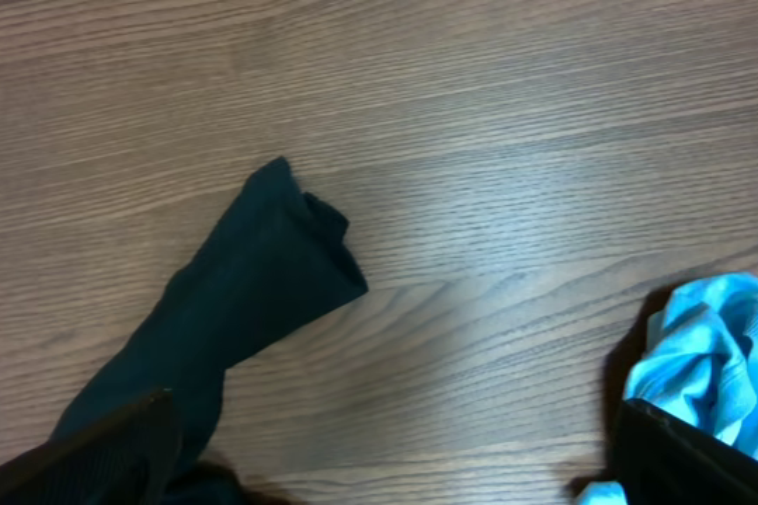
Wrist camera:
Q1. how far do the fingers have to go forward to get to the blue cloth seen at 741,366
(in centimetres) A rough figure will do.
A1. 16 cm more.

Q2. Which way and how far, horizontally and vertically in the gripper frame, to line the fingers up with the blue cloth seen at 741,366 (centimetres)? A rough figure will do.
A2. Move the gripper 22 cm right and 12 cm down.

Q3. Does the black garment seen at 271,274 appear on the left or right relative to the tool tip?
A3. From what I can see, left.

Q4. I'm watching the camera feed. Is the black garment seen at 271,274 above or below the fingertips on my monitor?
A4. In the frame, the black garment seen at 271,274 is above the fingertips.

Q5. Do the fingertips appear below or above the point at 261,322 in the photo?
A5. The fingertips appear below the point at 261,322 in the photo.

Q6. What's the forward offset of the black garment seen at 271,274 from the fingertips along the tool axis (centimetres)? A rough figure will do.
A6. 18 cm in the pointing direction.

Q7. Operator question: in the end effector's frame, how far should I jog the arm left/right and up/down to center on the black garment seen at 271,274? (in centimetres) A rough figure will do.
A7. Move 8 cm left and 6 cm down.

